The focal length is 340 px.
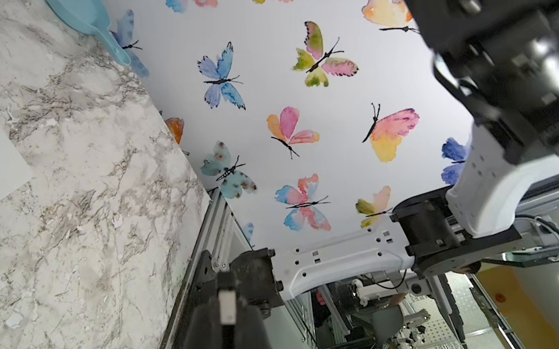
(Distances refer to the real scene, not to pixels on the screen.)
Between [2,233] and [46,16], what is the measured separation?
336 millimetres

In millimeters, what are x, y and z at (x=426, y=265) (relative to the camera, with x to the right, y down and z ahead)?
(181, 105, 485)

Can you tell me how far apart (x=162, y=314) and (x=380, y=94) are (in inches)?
22.62

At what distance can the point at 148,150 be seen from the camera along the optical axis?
603 millimetres

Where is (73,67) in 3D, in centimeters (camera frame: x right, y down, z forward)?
(-32.8, -15.8, 47.4)

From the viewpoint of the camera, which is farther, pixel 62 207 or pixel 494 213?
pixel 494 213

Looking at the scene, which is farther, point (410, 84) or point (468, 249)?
point (410, 84)

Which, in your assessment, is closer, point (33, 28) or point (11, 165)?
point (11, 165)

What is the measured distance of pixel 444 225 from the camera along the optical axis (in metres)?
0.476

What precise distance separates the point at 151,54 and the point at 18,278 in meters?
0.534

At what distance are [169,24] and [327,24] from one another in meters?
0.335

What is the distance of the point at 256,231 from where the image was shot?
907 millimetres

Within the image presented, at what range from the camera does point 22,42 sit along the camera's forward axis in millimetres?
390

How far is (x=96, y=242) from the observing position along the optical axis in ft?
1.355

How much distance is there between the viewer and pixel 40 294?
1.049ft

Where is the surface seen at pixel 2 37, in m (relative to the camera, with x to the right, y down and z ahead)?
(-0.353, -0.163, 0.361)

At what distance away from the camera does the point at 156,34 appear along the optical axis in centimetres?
68.4

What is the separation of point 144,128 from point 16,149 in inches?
11.73

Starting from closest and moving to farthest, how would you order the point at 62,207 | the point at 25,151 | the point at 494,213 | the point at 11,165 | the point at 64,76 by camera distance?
the point at 11,165, the point at 25,151, the point at 62,207, the point at 494,213, the point at 64,76

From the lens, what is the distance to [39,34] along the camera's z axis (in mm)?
425

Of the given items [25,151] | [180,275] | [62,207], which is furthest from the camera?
[180,275]

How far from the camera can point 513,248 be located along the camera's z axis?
0.467m

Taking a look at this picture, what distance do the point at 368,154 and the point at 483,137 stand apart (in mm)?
460
